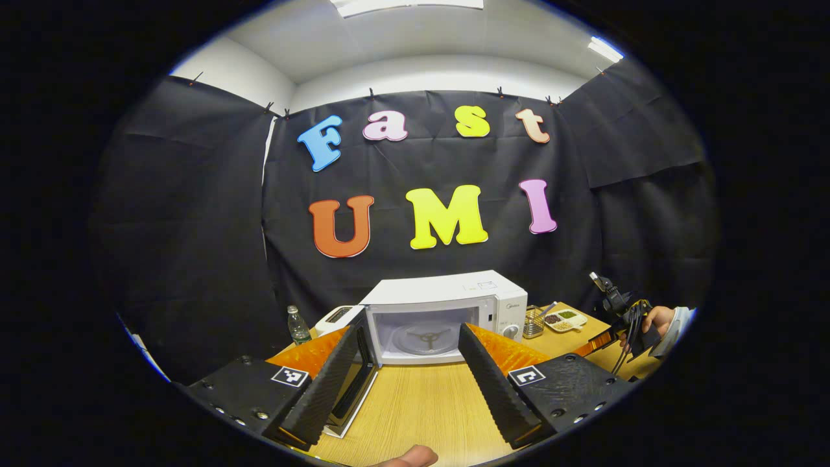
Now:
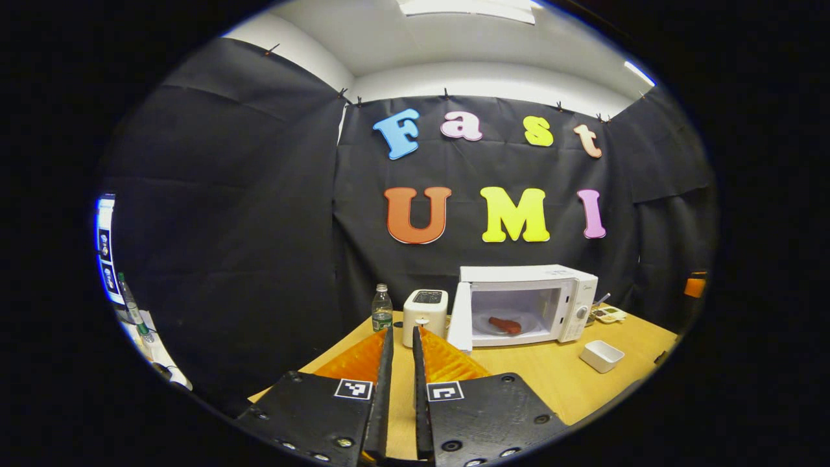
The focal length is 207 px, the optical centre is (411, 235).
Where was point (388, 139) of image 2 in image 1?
[311, 150]
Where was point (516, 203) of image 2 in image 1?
[446, 204]
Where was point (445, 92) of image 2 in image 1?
[370, 92]
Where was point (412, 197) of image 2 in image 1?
[335, 209]
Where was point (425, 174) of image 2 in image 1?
[349, 182]
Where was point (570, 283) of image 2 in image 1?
[491, 301]
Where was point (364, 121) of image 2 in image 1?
[290, 134]
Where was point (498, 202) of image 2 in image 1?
[426, 204]
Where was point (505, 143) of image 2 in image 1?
[433, 139]
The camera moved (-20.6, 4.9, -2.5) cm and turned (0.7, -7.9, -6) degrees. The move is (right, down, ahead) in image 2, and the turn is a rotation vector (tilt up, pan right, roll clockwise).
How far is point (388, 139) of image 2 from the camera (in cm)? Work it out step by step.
In image 1: (311, 150)
Lens distortion: too large to triangulate
Depth ≈ 99.5 cm
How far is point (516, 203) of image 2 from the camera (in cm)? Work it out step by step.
In image 1: (446, 204)
Lens distortion: too large to triangulate
Depth ≈ 86.7 cm
